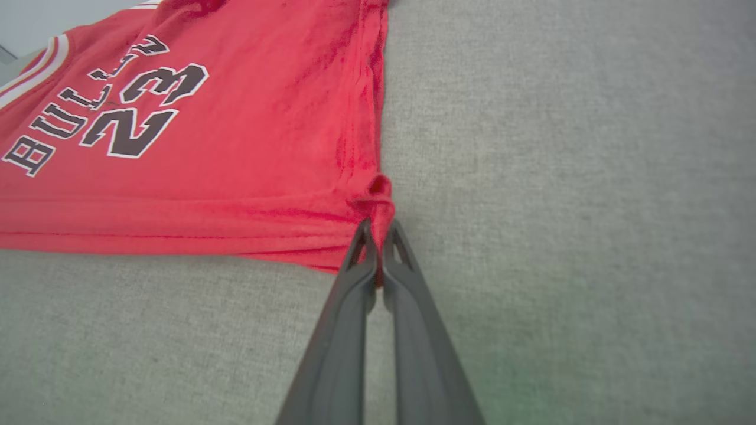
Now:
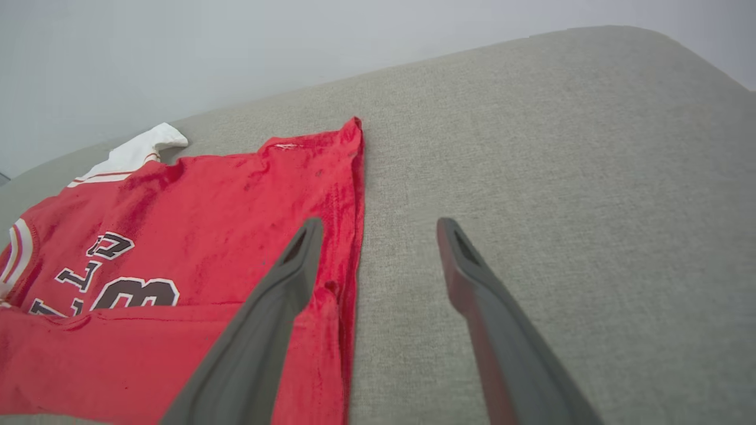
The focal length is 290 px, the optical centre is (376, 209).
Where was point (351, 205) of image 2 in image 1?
moved
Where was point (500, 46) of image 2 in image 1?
out of view
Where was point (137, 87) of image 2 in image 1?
out of view
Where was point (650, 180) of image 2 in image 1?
out of view
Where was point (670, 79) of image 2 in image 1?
out of view
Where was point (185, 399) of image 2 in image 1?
on the gripper
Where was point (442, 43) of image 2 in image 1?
out of view
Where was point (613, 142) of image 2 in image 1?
out of view
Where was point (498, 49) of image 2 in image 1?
out of view
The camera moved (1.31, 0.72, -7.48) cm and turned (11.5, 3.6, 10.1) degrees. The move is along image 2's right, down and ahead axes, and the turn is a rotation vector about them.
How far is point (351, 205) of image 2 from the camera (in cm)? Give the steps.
In image 1: it moved, so can't triangulate
Depth by eye ~ 21.5 cm
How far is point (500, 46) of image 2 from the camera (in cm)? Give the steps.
In image 1: out of view, so can't triangulate
Depth by eye ~ 34.3 cm
